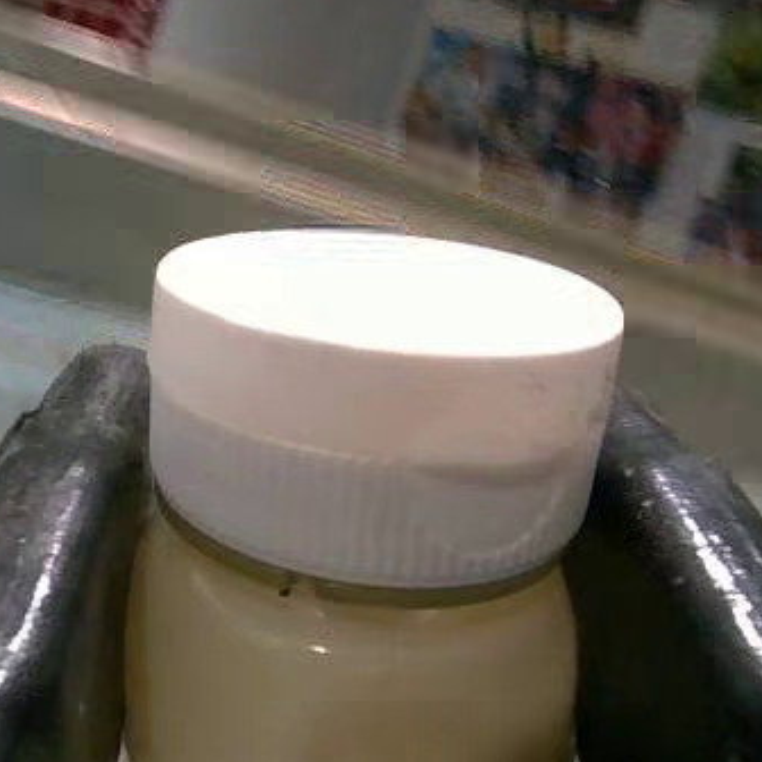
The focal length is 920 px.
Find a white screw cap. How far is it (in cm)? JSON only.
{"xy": [379, 407], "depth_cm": 5.8}
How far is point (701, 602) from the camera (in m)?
0.061
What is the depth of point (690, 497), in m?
0.067
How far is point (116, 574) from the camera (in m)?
0.067
